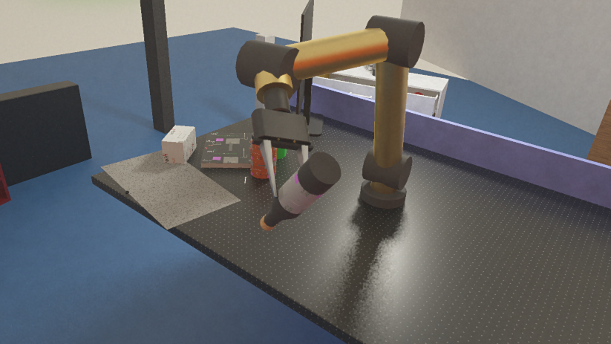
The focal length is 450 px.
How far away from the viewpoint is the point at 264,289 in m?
0.970

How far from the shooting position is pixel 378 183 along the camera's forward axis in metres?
1.254

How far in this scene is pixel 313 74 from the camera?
3.140ft

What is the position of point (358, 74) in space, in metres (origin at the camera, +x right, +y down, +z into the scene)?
(0.328, -0.605, 2.797)

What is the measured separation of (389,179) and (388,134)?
0.139 metres

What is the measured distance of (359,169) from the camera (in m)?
1.456

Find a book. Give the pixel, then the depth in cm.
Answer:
[226, 151], 147.6 cm

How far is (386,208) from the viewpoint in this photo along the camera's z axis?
4.097 ft

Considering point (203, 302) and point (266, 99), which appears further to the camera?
point (203, 302)

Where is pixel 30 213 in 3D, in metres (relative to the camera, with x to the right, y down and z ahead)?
(-1.478, 0.223, 2.378)

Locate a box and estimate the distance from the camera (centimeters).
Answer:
(179, 144), 138.1 centimeters

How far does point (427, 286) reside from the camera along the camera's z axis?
98.3 cm

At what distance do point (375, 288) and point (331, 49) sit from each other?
1.699 ft

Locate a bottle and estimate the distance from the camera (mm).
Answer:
[303,189], 733 mm

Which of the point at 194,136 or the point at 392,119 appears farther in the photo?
the point at 194,136

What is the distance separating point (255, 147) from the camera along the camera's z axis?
1.309m

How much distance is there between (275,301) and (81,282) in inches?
33.84

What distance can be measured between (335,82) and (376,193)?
61.63 inches

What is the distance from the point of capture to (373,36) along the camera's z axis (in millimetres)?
962

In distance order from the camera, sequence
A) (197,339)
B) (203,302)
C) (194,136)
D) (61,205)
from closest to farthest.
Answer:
(194,136), (197,339), (203,302), (61,205)
